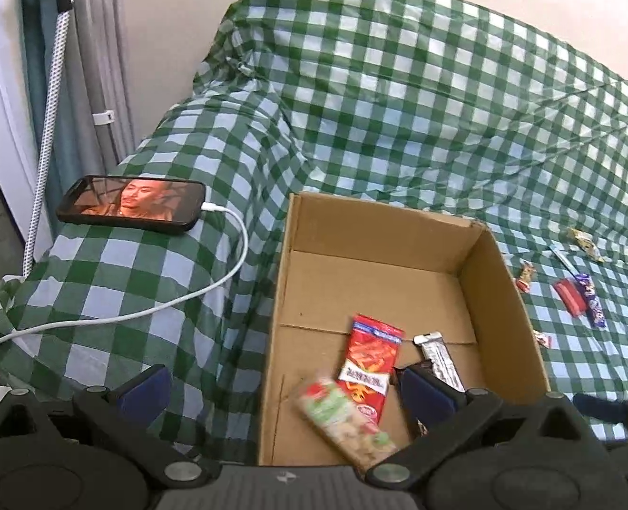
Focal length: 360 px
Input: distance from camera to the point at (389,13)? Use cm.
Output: 55.6
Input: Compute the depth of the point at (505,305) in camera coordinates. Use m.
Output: 0.385
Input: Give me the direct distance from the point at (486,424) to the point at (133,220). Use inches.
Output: 12.8
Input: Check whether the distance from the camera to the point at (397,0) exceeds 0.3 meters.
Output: Yes
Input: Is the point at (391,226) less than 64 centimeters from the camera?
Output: Yes
